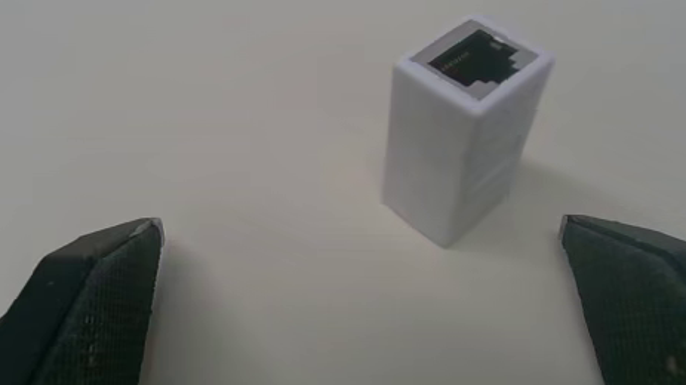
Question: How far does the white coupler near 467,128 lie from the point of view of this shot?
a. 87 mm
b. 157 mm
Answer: a.

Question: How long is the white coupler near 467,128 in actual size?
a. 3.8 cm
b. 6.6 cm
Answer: a.

